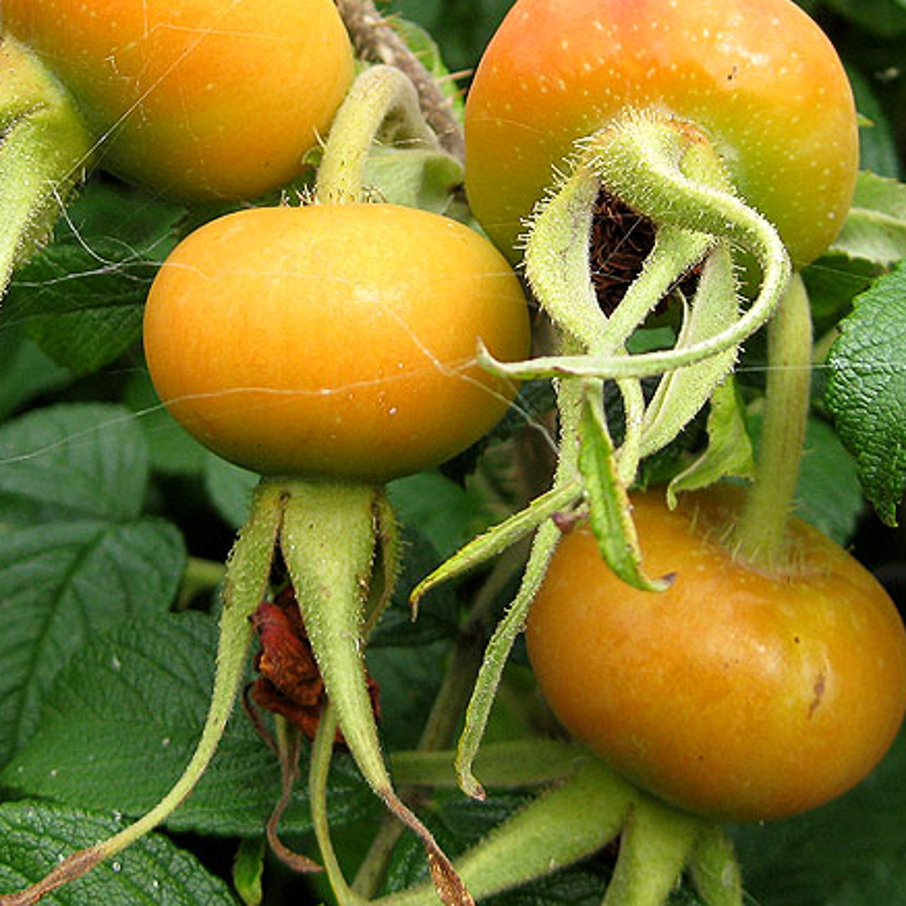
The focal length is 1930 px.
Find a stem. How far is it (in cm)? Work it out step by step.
Pixel: (778, 430)
Edge pixels: (759, 564), (801, 276)
Span in the image = sqrt((801 - 759)^2 + (564 - 276)^2) = 291 px
Actual span ≈ 2.0 cm
Distance from the camera = focal length * actual span / span in the image = 1930 * 2.0 / 291 = 13.3 cm
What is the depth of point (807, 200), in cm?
12.6
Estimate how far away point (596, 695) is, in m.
0.13
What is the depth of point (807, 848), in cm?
18.5
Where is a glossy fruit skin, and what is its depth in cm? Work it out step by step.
Pixel: (724, 662)
Edge pixels: (538, 608), (902, 716)
Span in the image = sqrt((902 - 538)^2 + (716 - 608)^2) = 380 px
Actual span ≈ 2.6 cm
Distance from the camera = focal length * actual span / span in the image = 1930 * 2.6 / 380 = 13.2 cm
